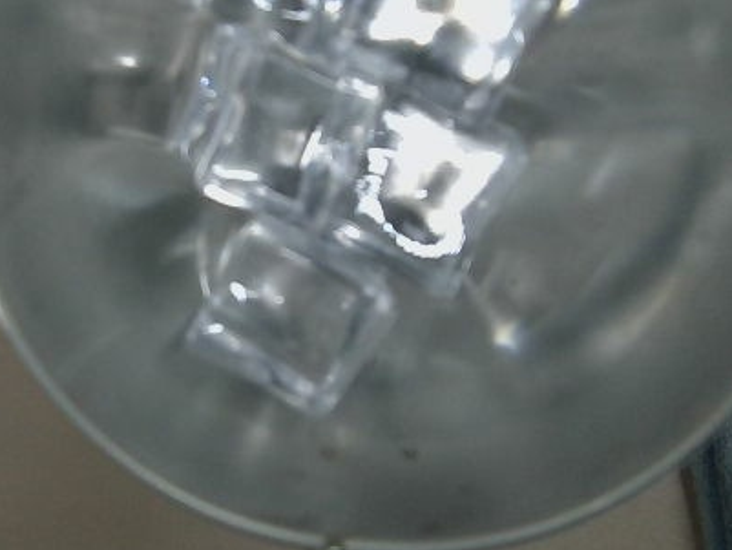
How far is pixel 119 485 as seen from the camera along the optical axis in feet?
1.145

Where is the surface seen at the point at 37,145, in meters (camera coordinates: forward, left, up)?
(0.109, 0.044, 0.017)

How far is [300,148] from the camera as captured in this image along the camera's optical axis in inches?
4.26

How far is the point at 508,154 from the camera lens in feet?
0.352

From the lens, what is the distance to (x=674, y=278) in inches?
3.97

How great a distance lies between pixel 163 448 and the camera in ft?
0.310

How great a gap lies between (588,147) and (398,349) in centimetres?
3.5

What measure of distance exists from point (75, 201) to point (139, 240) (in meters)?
0.010

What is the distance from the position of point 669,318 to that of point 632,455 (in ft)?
0.053

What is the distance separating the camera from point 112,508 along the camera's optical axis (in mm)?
348

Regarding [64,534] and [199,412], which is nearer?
[199,412]

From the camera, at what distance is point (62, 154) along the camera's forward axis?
110 millimetres

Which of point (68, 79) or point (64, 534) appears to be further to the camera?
point (64, 534)

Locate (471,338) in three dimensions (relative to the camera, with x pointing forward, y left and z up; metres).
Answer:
(0.102, -0.012, -0.008)

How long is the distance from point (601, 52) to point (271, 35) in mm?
42

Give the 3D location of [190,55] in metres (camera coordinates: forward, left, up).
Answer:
(0.110, 0.023, 0.029)

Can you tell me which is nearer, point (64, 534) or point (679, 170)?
point (679, 170)

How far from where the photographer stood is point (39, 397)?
343 millimetres

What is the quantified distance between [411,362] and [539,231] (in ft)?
0.075

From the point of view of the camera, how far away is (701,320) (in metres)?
0.099
